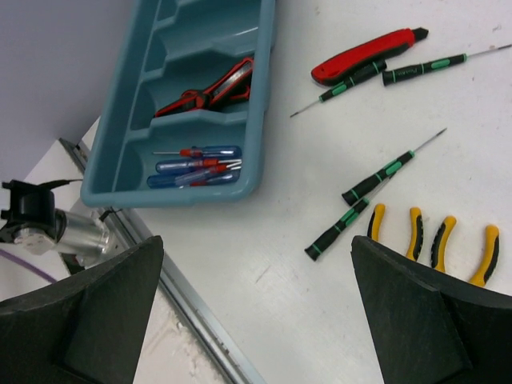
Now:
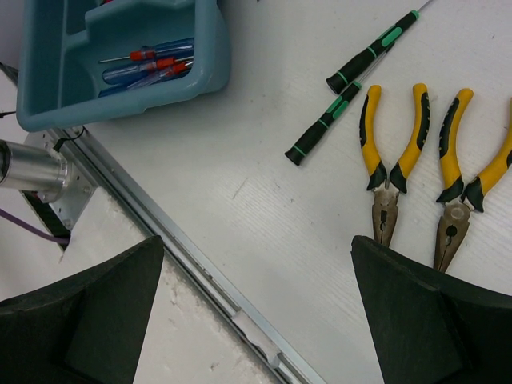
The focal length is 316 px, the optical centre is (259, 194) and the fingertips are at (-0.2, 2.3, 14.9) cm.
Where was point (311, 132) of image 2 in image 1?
[327, 234]
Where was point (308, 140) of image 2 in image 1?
[324, 241]
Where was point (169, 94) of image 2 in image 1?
[218, 196]
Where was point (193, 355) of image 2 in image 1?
out of view
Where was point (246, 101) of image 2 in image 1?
[274, 200]
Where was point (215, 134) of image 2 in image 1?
[246, 224]
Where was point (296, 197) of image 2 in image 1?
[311, 287]
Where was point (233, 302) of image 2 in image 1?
[246, 378]
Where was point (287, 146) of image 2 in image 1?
[307, 243]
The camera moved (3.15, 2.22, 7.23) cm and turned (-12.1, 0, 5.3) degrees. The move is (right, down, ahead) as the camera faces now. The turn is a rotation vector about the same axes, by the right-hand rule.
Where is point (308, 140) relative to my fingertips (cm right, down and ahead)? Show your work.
Same point in image 1: (324, 241)
Lens distortion: small
With the camera's turn undone = (324, 241) rotated by (12.1, 0, -5.3) degrees = (325, 168)
Shift in y = 168 - 140 = 28 px
Pixels from centre = 168 - 194 = -26 px
Depth = (focal length * move down - pixels from centre * move ahead) / shift = (316 * 2.22 - (-26) * 7.23) / 28 = (701.52 - (-187.98)) / 28 = 889.5 / 28 = 31.8 cm
Right of the camera = (x - centre x) * depth / focal length = (308 - 259) * 31.8 / 316 = 4.9 cm
Down from the camera = (y - centre y) * depth / focal length = (140 - 194) * 31.8 / 316 = -5.4 cm
Offset = (right, down, depth) - fingertips = (4.9, -5.4, 31.8) - (-0.2, 2.3, 14.9) = (5.1, -7.7, 16.9) cm
Would the fingertips close on that exact spot? no
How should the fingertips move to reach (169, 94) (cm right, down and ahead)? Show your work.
Same point in image 1: (218, 196)
Lens distortion: small
With the camera's turn undone = (218, 196) rotated by (12.1, 0, -5.3) degrees = (214, 132)
Shift in x = 214 - 169 = 45 px
Pixels from centre = 214 - 259 = -45 px
Depth = (focal length * move right - pixels from centre * move ahead) / shift = (316 * 3.15 - (-45) * 7.23) / 45 = (995.4 - (-325.35)) / 45 = 1320.75 / 45 = 29.4 cm
Right of the camera ≈ -8.5 cm
Down from the camera ≈ -9.3 cm
Offset = (right, down, depth) - fingertips = (-8.5, -9.3, 29.4) - (-0.2, 2.3, 14.9) = (-8.3, -11.6, 14.5) cm
Would the fingertips close on that exact spot? no
